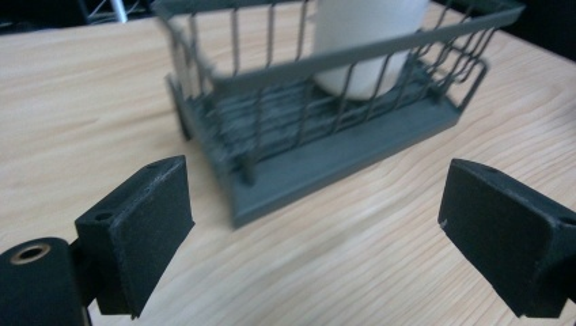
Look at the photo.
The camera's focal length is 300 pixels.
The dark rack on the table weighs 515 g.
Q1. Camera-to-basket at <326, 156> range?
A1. Its depth is about 210 mm.

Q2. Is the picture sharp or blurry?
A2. The picture is somewhat blurry and soft overall.

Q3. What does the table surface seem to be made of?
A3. Light-colored wood

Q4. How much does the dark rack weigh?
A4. 515 g

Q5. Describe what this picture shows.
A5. A dark gray rack with a white cylindrical object in it sits on a light wood-grain table, with two black gripper fingers in the foreground.

